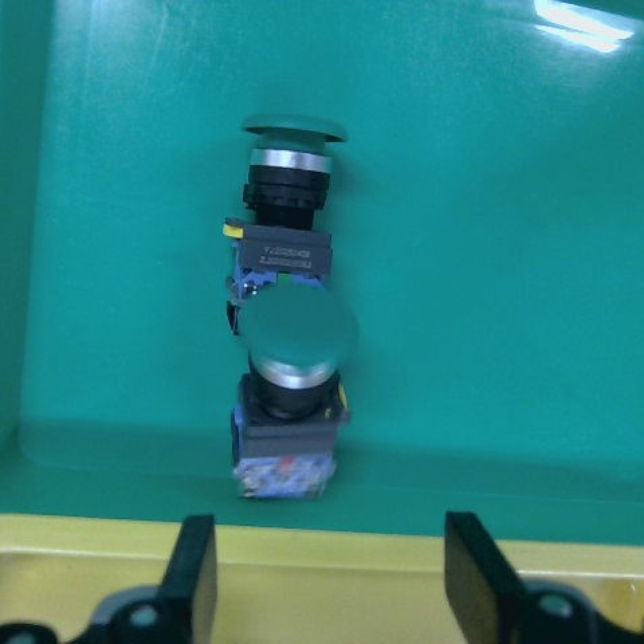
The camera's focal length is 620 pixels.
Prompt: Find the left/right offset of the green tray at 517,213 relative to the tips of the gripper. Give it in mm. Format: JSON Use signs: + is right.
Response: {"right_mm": 85}

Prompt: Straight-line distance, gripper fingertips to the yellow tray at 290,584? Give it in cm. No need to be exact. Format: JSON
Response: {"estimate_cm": 12}

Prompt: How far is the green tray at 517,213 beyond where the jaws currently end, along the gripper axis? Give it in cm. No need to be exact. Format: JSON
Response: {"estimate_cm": 11}

